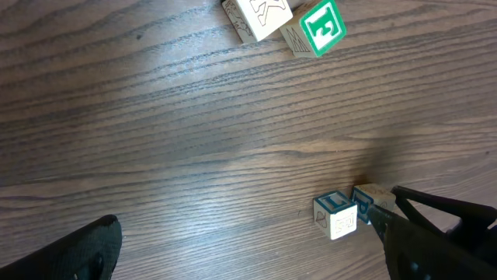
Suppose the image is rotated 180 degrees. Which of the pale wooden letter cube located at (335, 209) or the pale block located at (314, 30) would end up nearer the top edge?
the pale wooden letter cube
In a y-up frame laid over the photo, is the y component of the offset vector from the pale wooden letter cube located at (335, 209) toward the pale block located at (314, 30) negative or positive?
positive
